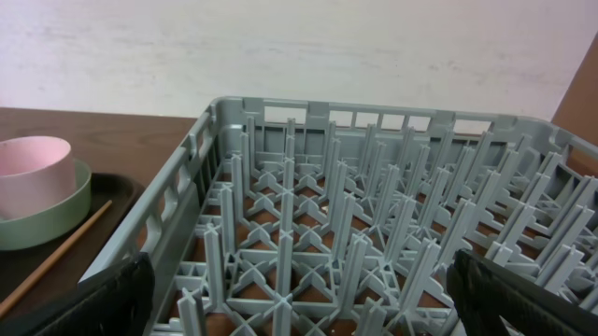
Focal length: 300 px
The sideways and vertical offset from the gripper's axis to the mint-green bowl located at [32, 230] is 24.7 centimetres left and 9.9 centimetres down.
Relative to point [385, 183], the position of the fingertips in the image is lower.
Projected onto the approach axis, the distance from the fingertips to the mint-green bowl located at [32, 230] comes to 15.6 centimetres.
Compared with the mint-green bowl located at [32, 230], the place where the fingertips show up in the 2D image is lower.
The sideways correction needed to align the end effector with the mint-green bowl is 24.7 centimetres left.
